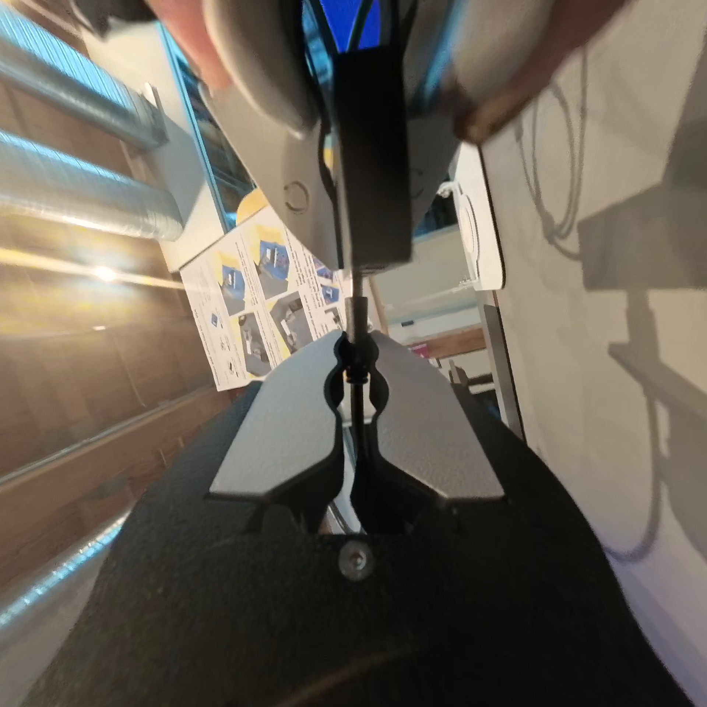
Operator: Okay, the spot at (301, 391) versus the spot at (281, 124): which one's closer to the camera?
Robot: The spot at (281, 124)
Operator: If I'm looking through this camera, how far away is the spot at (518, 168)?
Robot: 20.6cm
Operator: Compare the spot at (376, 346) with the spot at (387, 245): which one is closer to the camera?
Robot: The spot at (387, 245)
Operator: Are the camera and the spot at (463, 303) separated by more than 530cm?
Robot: No
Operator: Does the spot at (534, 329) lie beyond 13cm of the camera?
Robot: Yes
